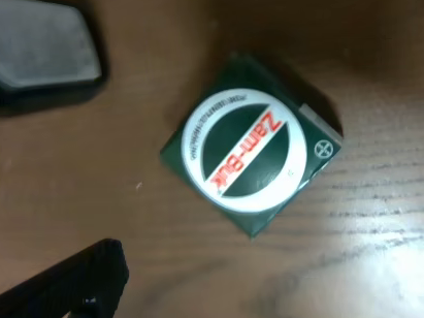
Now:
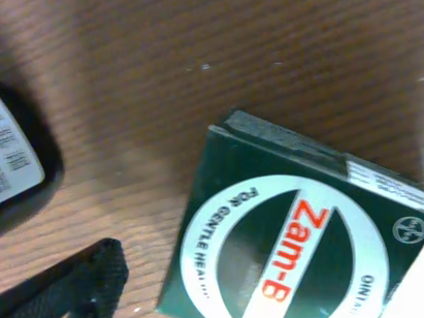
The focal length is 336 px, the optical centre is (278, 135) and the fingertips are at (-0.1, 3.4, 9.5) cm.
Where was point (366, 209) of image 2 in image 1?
[304, 129]
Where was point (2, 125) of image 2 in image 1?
[83, 37]
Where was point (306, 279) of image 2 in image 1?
[256, 160]
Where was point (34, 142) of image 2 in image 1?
[98, 52]
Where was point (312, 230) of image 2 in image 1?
[269, 131]
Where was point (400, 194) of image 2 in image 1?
[326, 128]
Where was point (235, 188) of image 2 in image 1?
[235, 91]
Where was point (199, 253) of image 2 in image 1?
[198, 126]
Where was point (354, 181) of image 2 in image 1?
[302, 111]
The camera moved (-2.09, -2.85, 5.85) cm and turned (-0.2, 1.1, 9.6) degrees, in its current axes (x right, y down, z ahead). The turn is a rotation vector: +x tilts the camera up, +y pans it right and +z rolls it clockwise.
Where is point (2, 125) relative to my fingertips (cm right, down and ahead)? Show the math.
Match in image 1: (83, 37)
Lens distortion: small
With the camera's turn undone = (83, 37) rotated by (0.2, -1.1, -9.6) degrees = (60, 69)
Disparity in x = 60 − 2 = 58 px
Pixels from centre = 60 − 278 = -218 px
Depth = (focal length × move right − pixels from centre × move ahead) ÷ disparity = (336 × (-2.09) − (-218) × 5.85) ÷ 58 = (-702.24 − (-1275.3)) ÷ 58 = 573.06 ÷ 58 = 9.9 cm
Right of the camera = (x − centre x) × depth ÷ focal length = (2 − 278) × 9.9 ÷ 336 = -8.1 cm
Down from the camera = (y − centre y) × depth ÷ focal length = (125 − 135) × 9.9 ÷ 336 = -0.3 cm
From the fingertips = (right, down, depth) − fingertips = (-8.1, -0.3, 9.9) − (-0.1, 3.4, 9.5) = (-8.0, -3.7, 0.4) cm
Between the fingers? no
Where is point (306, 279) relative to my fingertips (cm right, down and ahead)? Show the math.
Match in image 1: (256, 160)
Lens distortion: small
With the camera's turn undone = (256, 160) rotated by (0.2, -1.1, -9.6) degrees = (254, 163)
Disparity in y = 163 − 279 = -116 px
Pixels from centre = 163 − 135 = 28 px
Depth = (focal length × move down − pixels from centre × move ahead) ÷ disparity = (336 × (-2.85) − 28 × 5.85) ÷ (-116) = (-957.6 − 163.8) ÷ (-116) = -1121.4 ÷ (-116) = 9.7 cm
Right of the camera = (x − centre x) × depth ÷ focal length = (306 − 278) × 9.7 ÷ 336 = 0.8 cm
Down from the camera = (y − centre y) × depth ÷ focal length = (279 − 135) × 9.7 ÷ 336 = 4.2 cm
From the fingertips = (right, down, depth) − fingertips = (0.8, 4.2, 9.7) − (-0.1, 3.4, 9.5) = (0.9, 0.8, 0.2) cm
Between the fingers? yes
